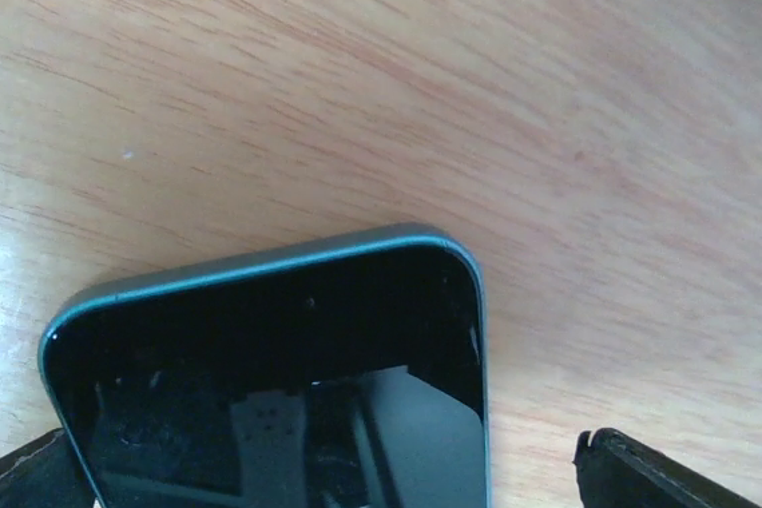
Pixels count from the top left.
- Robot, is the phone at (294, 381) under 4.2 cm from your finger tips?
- yep
